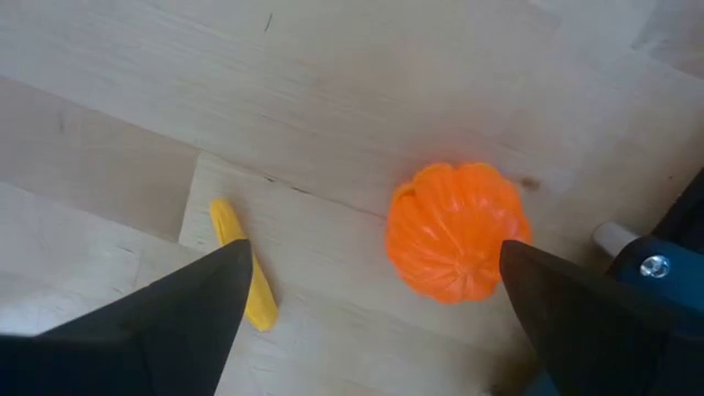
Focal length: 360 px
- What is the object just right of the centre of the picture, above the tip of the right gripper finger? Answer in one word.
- Pumpkin
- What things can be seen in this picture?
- A ribbed orange toy pumpkin, a thin yellow stick-like object, a pale wooden surface, the dark gripper fingers and part of a dark blue device with a screw are in view.
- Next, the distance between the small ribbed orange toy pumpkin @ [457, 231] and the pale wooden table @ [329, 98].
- 0.067 m.
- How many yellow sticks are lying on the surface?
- There is one yellow stick.
